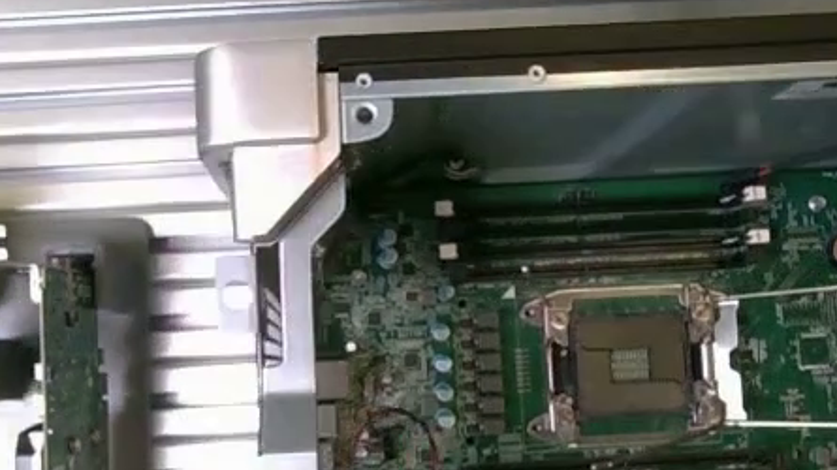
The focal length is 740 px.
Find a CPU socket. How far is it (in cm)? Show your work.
Pixel: (629, 346)
Edge pixels: (548, 369), (709, 359)
Size in pixels = √((709 - 548)² + (369 - 359)²) = 161 px
Actual size ≈ 7.7 cm
Depth = focal length · actual size / size in pixels = 740 · 7.7 / 161 = 35.4 cm
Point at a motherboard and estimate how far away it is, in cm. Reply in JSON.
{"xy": [608, 437], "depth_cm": 35.7}
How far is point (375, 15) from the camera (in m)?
0.387
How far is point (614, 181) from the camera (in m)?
0.362
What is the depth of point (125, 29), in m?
0.388
